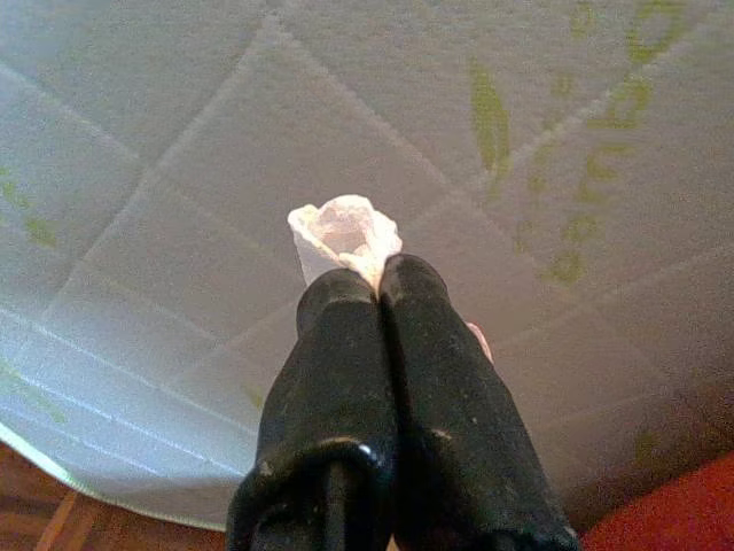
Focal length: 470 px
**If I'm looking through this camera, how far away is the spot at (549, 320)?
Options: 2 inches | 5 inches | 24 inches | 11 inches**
11 inches

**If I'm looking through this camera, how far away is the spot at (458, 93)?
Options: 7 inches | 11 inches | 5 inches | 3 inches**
7 inches

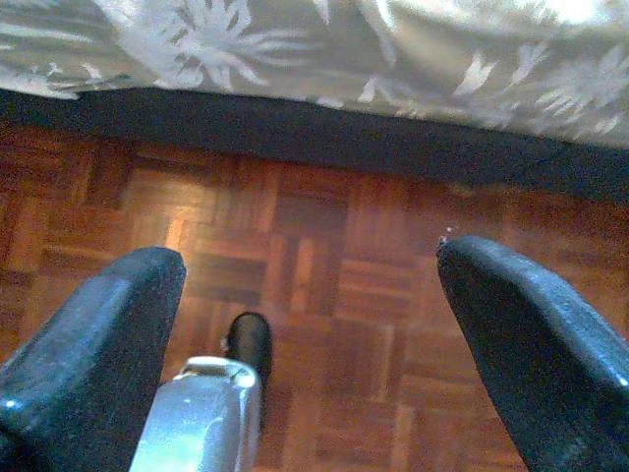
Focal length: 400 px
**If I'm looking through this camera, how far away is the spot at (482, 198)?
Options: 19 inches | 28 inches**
28 inches

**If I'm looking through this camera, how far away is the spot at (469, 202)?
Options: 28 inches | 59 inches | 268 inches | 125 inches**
28 inches

